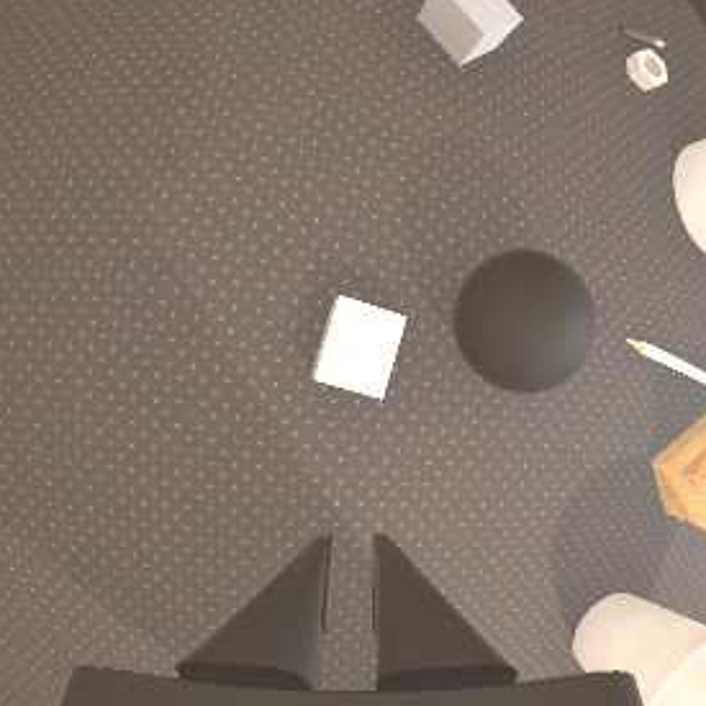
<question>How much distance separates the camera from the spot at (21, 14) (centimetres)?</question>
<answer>20.2 cm</answer>
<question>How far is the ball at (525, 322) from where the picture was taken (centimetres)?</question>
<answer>18.9 cm</answer>
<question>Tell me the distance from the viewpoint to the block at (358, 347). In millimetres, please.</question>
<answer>223 mm</answer>
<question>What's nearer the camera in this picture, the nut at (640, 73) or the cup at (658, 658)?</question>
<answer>The cup</answer>
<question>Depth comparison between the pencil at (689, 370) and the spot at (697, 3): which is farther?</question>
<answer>The spot at (697, 3)</answer>
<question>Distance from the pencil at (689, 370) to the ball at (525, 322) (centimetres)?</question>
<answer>17.3 cm</answer>
